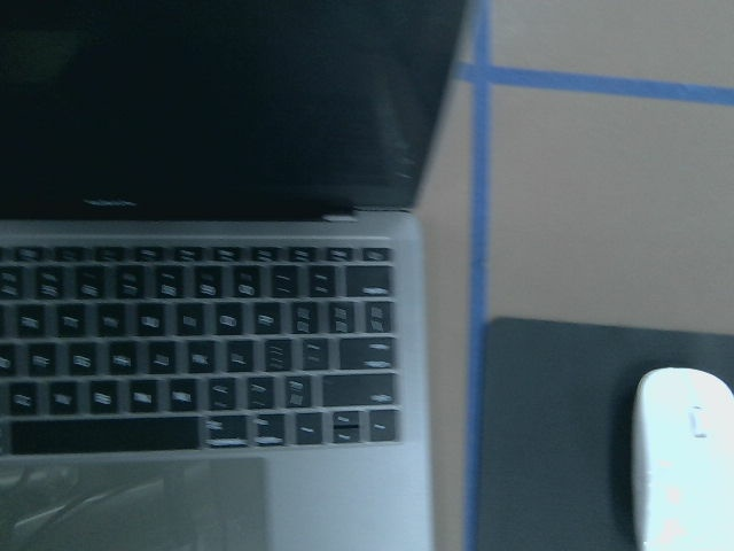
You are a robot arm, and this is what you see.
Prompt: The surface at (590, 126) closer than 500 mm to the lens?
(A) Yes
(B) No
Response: A

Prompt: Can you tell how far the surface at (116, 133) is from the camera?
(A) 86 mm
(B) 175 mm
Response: B

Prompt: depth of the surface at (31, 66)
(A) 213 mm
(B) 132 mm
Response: B

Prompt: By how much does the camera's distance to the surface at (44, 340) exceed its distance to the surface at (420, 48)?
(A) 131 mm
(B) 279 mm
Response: A

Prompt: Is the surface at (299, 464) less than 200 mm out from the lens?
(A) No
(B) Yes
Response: A

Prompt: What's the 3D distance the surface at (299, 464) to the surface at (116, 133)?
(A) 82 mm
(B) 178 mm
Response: B

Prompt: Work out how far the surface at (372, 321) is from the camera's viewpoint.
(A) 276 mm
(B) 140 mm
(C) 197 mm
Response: A

